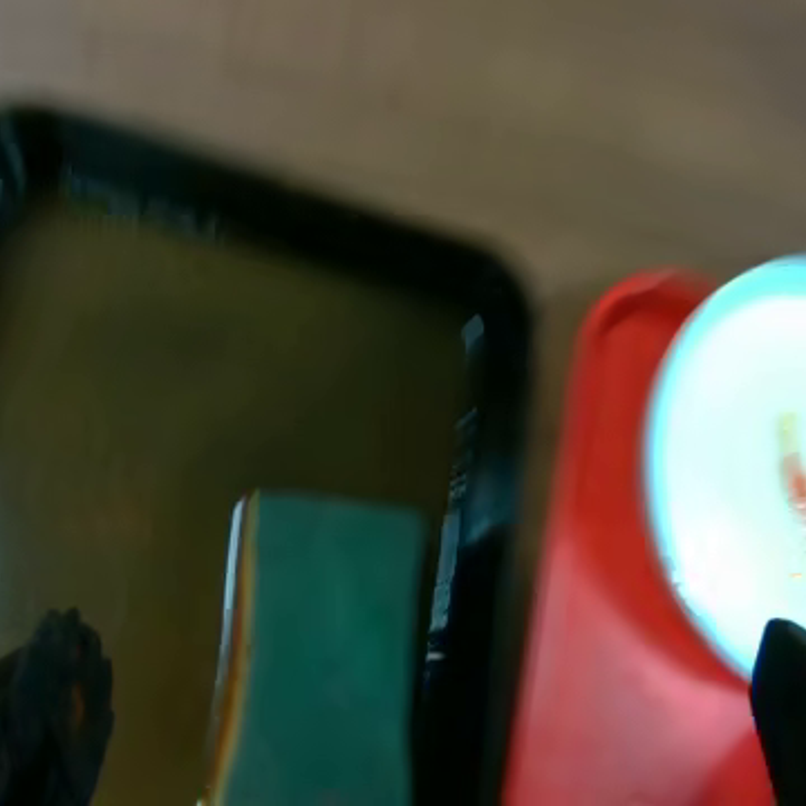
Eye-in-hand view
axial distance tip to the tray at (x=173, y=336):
6 inches
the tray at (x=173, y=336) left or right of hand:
left
